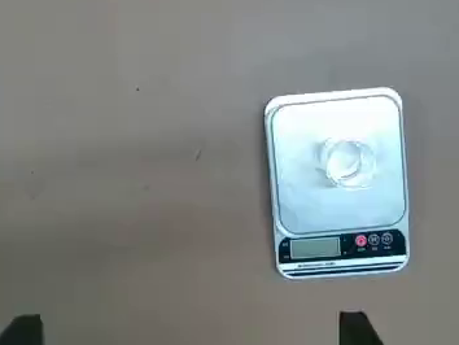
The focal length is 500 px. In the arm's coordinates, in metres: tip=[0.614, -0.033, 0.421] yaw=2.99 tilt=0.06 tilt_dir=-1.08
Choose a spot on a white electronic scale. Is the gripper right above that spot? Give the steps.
White electronic scale: pixel (288, 166)
Where the gripper would land: (229, 162)
Gap right in the picture ≈ 0.063 m
Gap up in the picture ≈ -0.001 m
Picture right, in the arm's axes = (cos(yaw), sin(yaw)) = (cos(2.99), sin(2.99)) = (-0.989, 0.151)
Picture up, in the arm's axes = (-sin(yaw), cos(yaw)) = (-0.151, -0.989)
Move = gap right × picture right + gap up × picture up = 0.063 × (-0.989, 0.151) + (-0.001) × (-0.151, -0.989) = (-0.062, 0.011) m
Goal = tip + move = (0.614, -0.033) + (-0.062, 0.011) = (0.552, -0.022) m
Length of the move = √((-0.062)² + 0.011²) = 0.063 m
Lined up (within 0.02 m)? 0.063 ≥ 0.02, so no
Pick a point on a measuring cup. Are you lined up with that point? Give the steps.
Measuring cup: pixel (346, 161)
Where the gripper would land: (229, 162)
Gap right in the picture ≈ 0.124 m
Gap up in the picture ≈ 0.005 m
Picture right, in the arm's axes = (cos(yaw), sin(yaw)) = (cos(2.99), sin(2.99)) = (-0.989, 0.151)
Picture up, in the arm's axes = (-sin(yaw), cos(yaw)) = (-0.151, -0.989)
Move = gap right × picture right + gap up × picture up = 0.124 × (-0.989, 0.151) + 0.005 × (-0.151, -0.989) = (-0.123, 0.014) m
Goal = tip + move = (0.614, -0.033) + (-0.123, 0.014) = (0.491, -0.019) m
Length of the move = √((-0.123)² + 0.014²) = 0.124 m
Lined up (within 0.02 m)? 0.124 ≥ 0.02, so no
